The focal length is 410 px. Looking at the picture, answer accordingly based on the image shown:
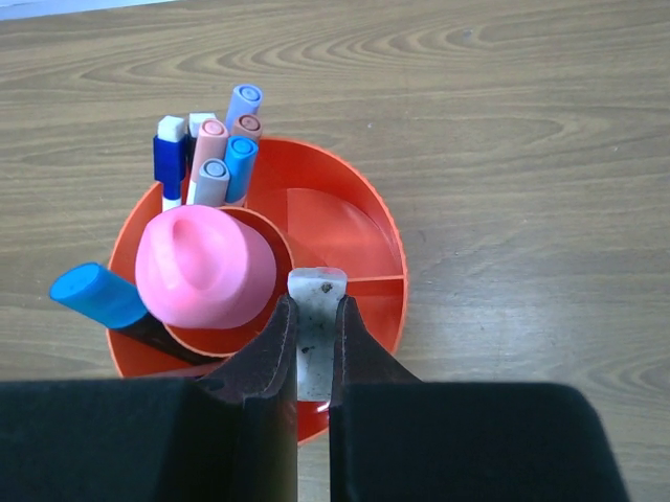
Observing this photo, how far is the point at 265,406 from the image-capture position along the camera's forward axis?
0.060 m

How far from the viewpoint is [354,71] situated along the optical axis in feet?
1.015

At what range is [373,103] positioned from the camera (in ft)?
0.990

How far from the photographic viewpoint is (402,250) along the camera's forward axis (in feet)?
0.594

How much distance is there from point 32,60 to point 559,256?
0.465m

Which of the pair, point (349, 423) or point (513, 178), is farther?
point (513, 178)

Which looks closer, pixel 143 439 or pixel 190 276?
pixel 143 439

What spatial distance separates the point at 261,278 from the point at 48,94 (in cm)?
34.4

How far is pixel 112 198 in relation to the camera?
325 mm

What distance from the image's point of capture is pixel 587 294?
0.830 ft

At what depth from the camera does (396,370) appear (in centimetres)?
8.3

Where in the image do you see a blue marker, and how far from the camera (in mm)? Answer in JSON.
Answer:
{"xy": [99, 296], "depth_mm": 173}

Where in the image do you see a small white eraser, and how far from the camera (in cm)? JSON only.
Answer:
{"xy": [316, 288], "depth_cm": 13.9}

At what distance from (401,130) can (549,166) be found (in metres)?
0.102

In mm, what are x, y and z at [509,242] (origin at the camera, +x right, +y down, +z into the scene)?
(112, -7, 267)

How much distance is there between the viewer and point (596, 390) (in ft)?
0.795

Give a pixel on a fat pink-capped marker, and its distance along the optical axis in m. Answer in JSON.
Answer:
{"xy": [204, 267], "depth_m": 0.131}

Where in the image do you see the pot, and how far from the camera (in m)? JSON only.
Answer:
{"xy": [340, 225], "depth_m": 0.257}

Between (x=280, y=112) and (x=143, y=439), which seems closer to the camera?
(x=143, y=439)

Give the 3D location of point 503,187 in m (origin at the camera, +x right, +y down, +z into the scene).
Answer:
(0.111, -0.044, 0.274)

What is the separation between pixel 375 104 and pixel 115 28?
24.7 centimetres
